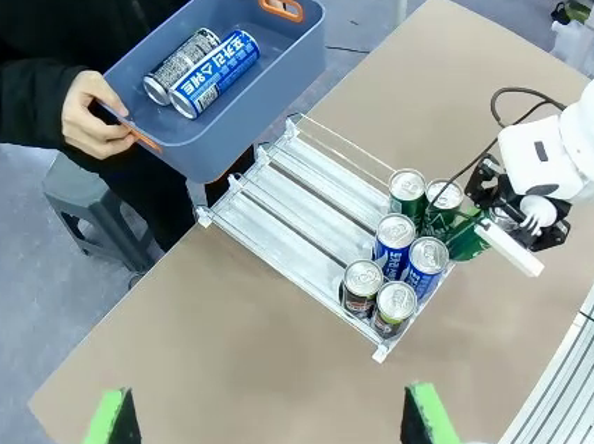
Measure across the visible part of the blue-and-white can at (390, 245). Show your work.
Real size ≈ 4.4 cm
Opposite edges: (375, 242), (408, 250)
Size in pixels = sqrt((408 - 375)^2 + (250 - 242)^2) = 34 px
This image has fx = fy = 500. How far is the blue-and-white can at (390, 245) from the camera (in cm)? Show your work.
Distance = focal length * real size / size in pixels = 500 * 4.4 / 34 = 64.7 cm
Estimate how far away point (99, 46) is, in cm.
67.9
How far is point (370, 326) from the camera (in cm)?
72.0
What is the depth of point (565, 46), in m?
2.000
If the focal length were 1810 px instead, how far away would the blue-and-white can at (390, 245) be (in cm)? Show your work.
Distance = focal length * real size / size in pixels = 1810 * 4.4 / 34 = 234.2 cm
